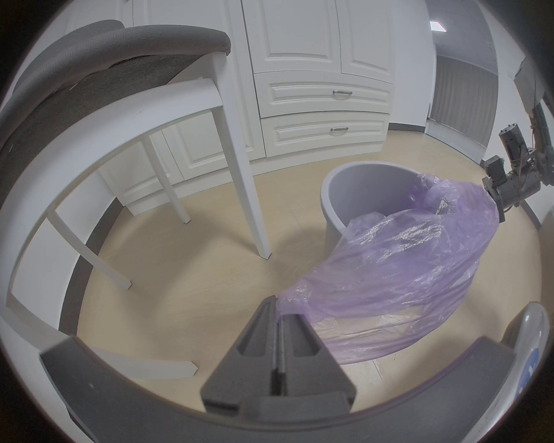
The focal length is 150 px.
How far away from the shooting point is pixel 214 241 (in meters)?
0.46

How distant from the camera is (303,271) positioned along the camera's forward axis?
0.36m

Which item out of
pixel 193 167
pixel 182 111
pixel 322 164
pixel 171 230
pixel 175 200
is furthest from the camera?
pixel 322 164

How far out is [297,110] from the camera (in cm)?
54.8

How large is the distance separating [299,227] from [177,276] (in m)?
0.40

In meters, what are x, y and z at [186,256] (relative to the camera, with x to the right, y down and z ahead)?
(-0.285, 0.110, 0.424)

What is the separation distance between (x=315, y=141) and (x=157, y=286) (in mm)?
879

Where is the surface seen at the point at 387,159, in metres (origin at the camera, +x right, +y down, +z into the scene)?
(0.686, -0.386, 0.750)

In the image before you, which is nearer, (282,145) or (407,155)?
(282,145)

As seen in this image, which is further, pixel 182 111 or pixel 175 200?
pixel 175 200

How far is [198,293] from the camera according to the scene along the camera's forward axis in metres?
0.34

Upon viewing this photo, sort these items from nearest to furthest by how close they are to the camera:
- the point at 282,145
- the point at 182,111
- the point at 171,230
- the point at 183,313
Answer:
the point at 182,111
the point at 183,313
the point at 171,230
the point at 282,145

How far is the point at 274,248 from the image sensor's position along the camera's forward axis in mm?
414

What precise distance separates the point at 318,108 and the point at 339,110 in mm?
118

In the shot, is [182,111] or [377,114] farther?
[377,114]

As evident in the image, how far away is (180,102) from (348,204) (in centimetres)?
29.7

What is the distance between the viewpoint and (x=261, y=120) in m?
0.55

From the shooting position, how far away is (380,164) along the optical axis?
0.729ft

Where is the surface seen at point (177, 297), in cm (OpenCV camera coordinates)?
(-26.6, 20.2, 33.0)

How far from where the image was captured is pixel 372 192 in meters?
0.26

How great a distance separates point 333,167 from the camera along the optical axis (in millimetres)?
715

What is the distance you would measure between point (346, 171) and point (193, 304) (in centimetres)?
44.3

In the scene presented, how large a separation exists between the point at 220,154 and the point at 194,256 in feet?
1.46
